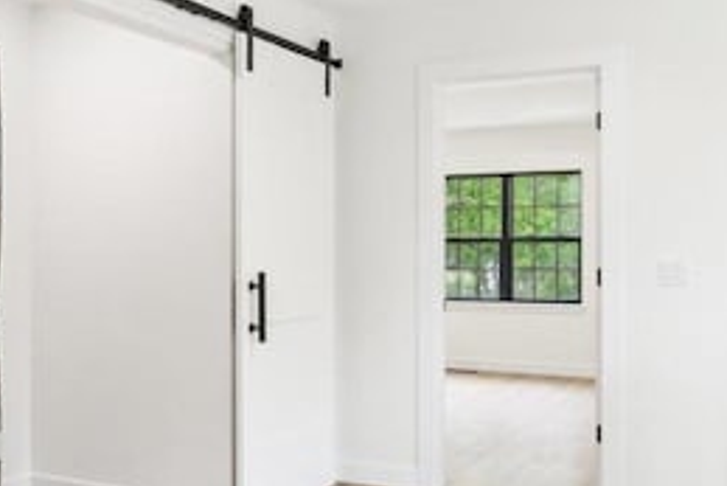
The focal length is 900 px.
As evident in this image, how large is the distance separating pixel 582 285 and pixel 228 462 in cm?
558

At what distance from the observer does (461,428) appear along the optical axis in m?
6.30

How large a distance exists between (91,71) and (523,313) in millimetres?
5633

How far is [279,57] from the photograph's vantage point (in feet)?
13.9

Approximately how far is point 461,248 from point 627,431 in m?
5.38

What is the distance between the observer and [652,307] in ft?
13.4

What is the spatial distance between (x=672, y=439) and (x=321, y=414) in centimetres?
169

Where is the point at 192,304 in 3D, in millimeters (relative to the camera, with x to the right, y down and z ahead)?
(-764, 277, 4063)

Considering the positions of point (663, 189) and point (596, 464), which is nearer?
point (663, 189)

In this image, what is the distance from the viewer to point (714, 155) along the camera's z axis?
3957 mm

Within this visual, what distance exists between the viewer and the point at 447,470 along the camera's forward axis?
16.7ft

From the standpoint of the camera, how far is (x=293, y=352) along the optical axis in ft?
14.1

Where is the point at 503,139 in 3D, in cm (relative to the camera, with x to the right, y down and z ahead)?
(143, -105, 910)

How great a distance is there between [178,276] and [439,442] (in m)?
1.59

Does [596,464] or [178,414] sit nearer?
[178,414]

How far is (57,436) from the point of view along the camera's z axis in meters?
4.43

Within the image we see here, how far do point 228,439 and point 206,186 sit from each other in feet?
3.66

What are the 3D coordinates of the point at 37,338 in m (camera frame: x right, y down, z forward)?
(-1.61, 0.47, 4.51)

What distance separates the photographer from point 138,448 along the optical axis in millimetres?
4196

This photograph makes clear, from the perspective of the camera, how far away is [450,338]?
9.25 m
